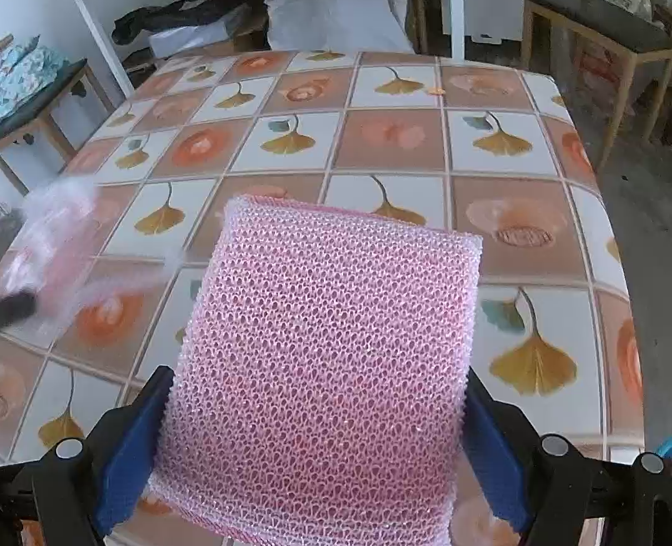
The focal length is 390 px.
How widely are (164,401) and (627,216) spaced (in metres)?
1.065

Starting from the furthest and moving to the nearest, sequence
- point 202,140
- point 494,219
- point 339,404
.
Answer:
point 202,140
point 494,219
point 339,404

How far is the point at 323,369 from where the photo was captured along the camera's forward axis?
9.3 centimetres

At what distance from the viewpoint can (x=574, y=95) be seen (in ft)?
3.533

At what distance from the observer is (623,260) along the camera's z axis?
2.315ft

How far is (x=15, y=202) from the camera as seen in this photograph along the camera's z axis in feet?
4.020

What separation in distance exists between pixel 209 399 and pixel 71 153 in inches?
51.19

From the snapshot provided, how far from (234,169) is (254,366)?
276mm

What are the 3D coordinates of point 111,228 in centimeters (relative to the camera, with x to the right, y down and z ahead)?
(-21.1, -4.2, 31.5)

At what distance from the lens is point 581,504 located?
0.050 meters

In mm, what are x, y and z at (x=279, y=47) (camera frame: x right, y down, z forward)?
(-181, -761, 1120)

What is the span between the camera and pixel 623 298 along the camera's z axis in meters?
0.208

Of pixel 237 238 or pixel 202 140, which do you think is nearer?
pixel 237 238

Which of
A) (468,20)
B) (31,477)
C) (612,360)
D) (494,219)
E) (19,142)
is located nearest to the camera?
(31,477)

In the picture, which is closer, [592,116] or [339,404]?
[339,404]

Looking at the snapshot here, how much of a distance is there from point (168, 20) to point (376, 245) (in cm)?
128.1

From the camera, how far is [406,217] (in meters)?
0.266

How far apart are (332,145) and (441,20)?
1438mm

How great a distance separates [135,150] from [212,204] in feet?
0.584

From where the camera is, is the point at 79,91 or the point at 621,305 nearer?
the point at 621,305

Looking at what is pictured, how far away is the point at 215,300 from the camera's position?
0.103m

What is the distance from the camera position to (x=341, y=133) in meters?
0.338

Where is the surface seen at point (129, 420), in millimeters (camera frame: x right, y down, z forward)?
(-48, 35, 75)
